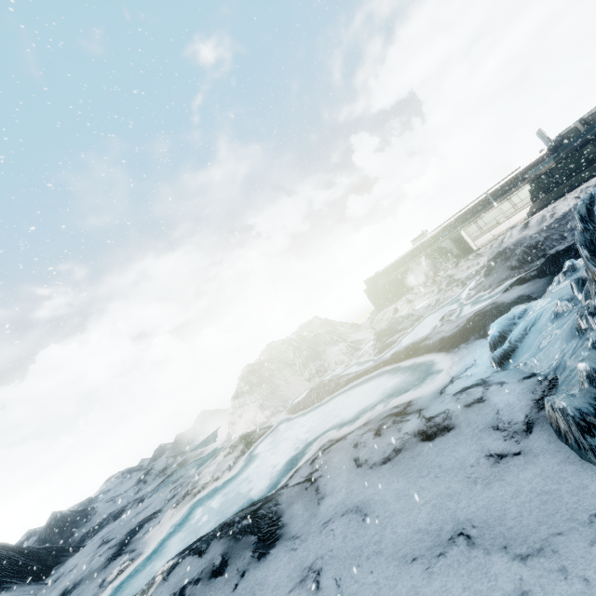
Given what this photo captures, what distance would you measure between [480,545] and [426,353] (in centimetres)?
1099

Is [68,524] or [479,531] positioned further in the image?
[68,524]

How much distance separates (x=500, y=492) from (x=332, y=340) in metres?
29.2

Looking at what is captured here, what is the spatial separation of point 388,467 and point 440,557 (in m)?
3.11

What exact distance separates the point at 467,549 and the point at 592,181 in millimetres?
34867

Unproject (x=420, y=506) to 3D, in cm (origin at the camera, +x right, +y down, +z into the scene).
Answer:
(239, 407, 582)

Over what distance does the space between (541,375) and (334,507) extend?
5.80m

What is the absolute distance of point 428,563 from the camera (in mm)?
4555

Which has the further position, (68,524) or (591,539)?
(68,524)

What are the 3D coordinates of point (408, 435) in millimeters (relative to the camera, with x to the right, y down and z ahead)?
(3003, 3738, 8109)

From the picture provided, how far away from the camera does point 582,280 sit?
22.8ft

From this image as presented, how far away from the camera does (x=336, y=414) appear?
1611 cm

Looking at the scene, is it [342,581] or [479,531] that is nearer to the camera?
[479,531]

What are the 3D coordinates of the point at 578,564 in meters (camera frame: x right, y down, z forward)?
(3.21, 3.05, 3.41)

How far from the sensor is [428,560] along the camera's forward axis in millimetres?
4613

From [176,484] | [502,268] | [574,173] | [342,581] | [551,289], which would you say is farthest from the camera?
[574,173]

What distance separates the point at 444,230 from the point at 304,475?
114 ft

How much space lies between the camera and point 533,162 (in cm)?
3084

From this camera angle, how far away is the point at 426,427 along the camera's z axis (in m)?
7.85

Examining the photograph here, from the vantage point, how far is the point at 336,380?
2075cm

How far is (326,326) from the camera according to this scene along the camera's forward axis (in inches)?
1550

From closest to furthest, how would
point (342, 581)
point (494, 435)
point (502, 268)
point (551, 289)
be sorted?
point (342, 581)
point (494, 435)
point (551, 289)
point (502, 268)

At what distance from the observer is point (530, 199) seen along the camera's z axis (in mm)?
29609
